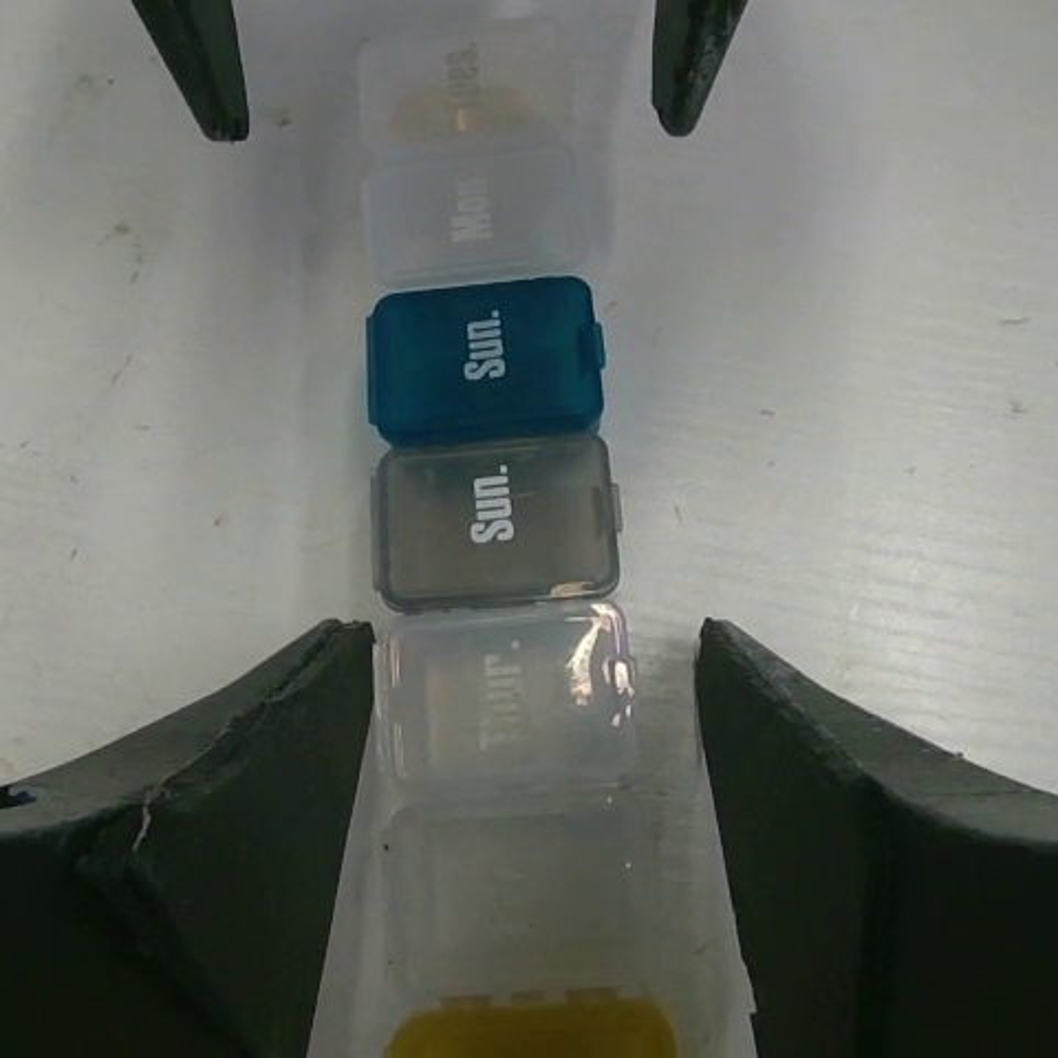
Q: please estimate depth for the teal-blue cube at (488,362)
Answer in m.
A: 0.146 m.
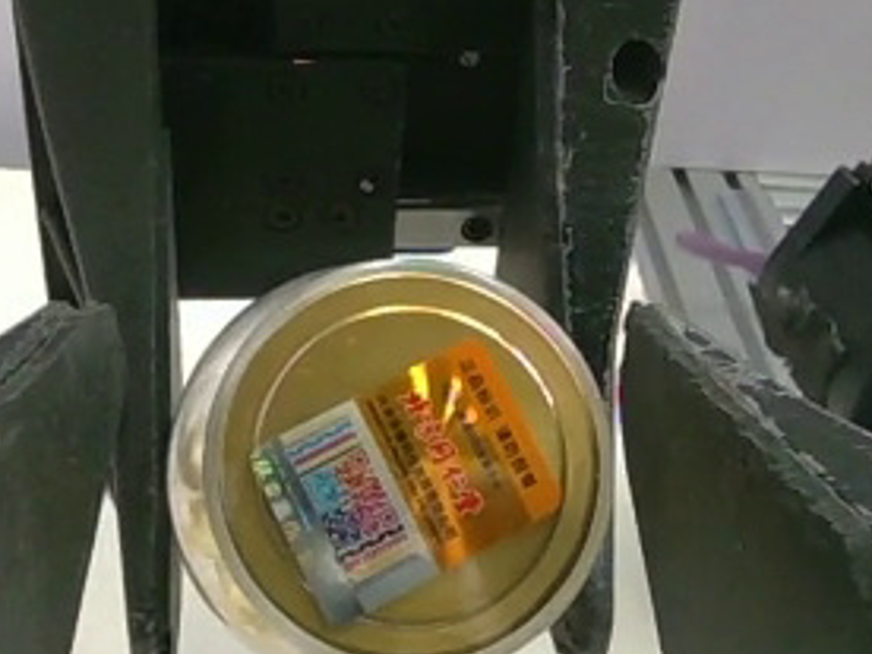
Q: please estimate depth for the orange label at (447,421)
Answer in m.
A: 0.118 m.
